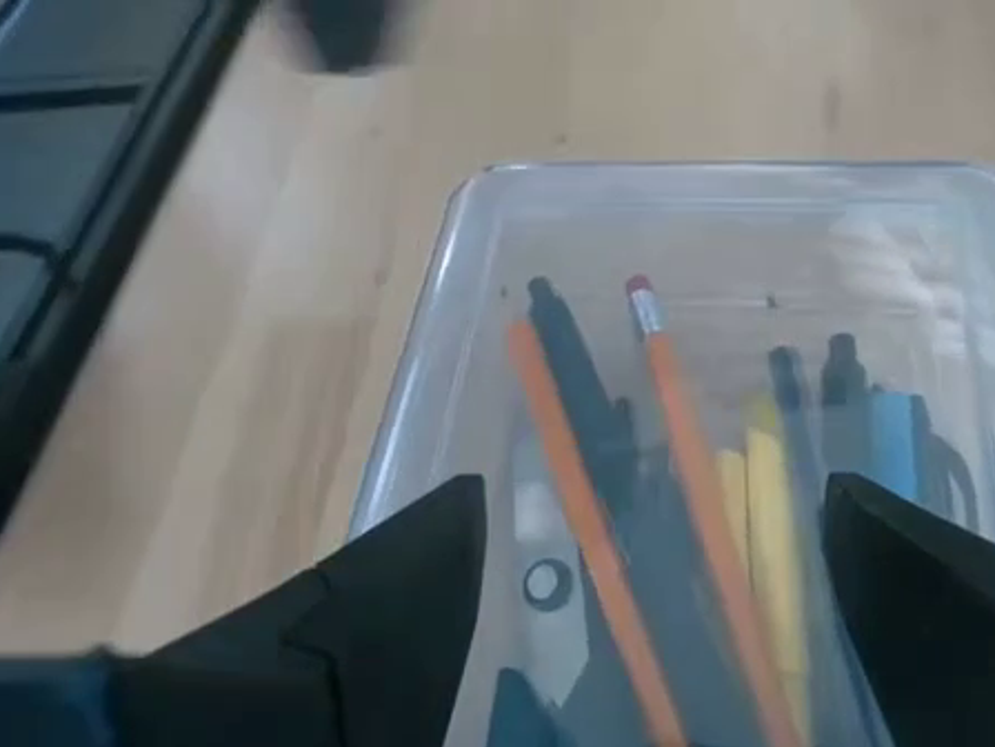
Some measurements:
Measured at the fingertips, my distance to the orange pencil at (678, 410) is five centimetres.
